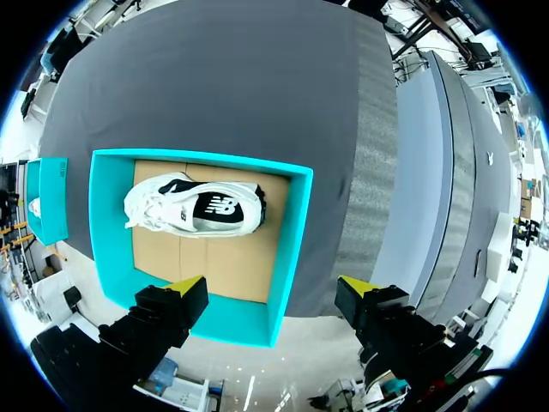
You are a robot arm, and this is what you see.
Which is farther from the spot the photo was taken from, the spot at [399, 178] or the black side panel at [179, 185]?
The spot at [399, 178]
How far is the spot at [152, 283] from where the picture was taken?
Approximately 334 mm
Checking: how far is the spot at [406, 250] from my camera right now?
Approximately 461 mm
